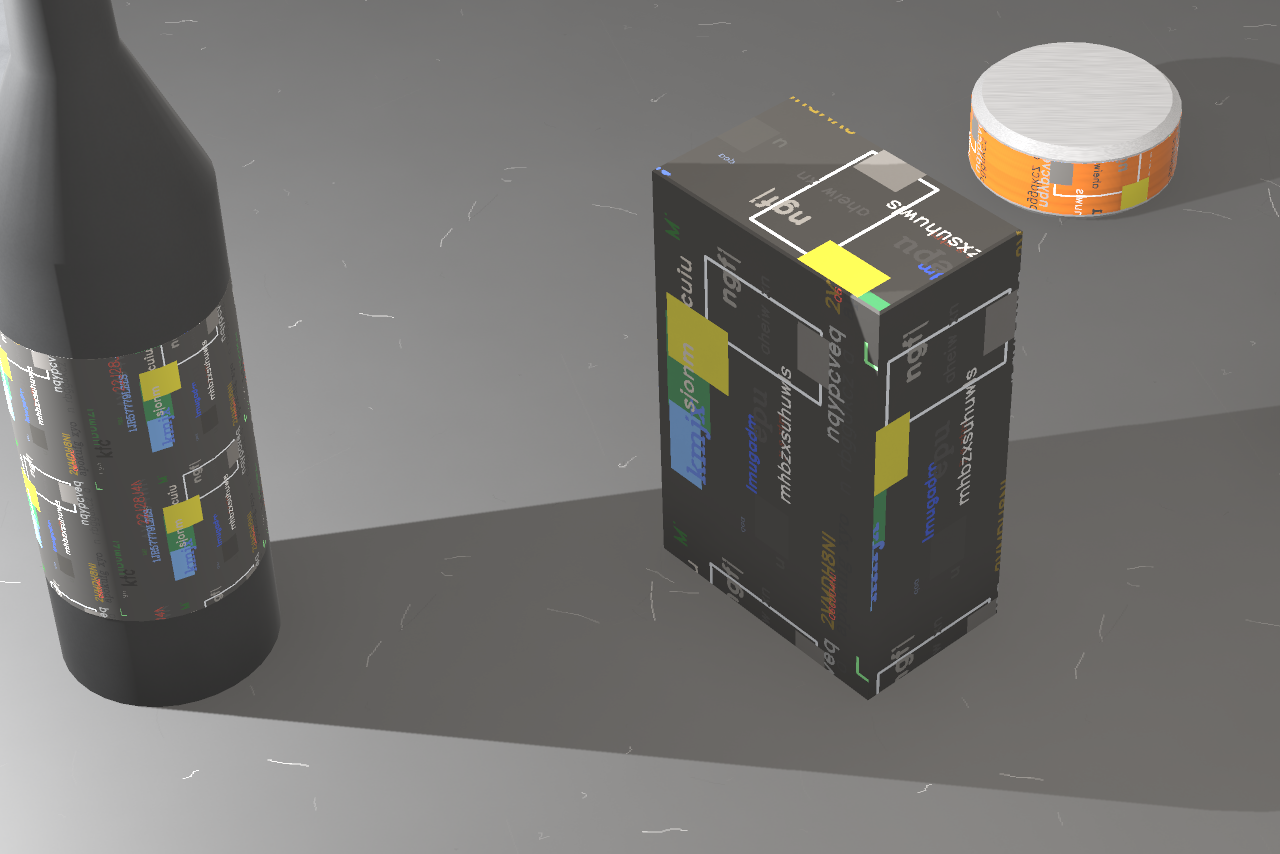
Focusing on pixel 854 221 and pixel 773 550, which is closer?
pixel 854 221

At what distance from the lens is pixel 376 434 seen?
109.3 centimetres

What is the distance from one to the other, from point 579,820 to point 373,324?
0.275 meters

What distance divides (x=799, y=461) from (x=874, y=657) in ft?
0.242

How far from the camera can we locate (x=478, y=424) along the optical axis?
109.6 cm

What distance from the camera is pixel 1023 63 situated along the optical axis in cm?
120.9

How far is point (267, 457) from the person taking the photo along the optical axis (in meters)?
1.084

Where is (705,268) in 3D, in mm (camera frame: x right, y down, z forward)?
(21, -51, 936)

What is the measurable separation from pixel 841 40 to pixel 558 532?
0.341 meters

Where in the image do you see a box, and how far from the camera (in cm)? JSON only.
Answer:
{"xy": [834, 389], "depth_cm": 91.0}

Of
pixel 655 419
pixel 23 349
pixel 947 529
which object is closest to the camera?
pixel 23 349

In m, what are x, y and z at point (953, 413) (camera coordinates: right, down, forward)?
(0.099, -0.004, 0.928)

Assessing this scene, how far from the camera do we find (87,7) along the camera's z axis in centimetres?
84.2

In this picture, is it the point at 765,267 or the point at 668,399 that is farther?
the point at 668,399

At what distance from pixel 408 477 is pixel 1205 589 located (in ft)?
0.948

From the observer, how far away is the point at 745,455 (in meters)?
0.968

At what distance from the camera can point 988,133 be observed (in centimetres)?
117.9

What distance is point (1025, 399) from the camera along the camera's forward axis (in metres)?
1.098
